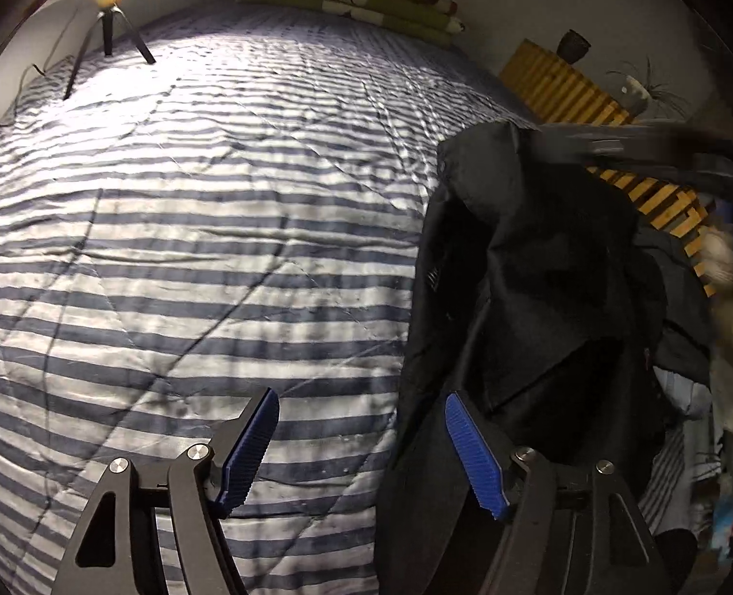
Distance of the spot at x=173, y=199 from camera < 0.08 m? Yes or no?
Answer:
no
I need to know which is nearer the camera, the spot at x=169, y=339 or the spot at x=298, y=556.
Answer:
the spot at x=298, y=556
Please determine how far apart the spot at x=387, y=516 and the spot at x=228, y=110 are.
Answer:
0.354 m
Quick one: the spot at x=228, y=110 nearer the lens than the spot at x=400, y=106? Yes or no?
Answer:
yes
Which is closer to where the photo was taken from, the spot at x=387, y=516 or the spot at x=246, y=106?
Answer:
the spot at x=387, y=516
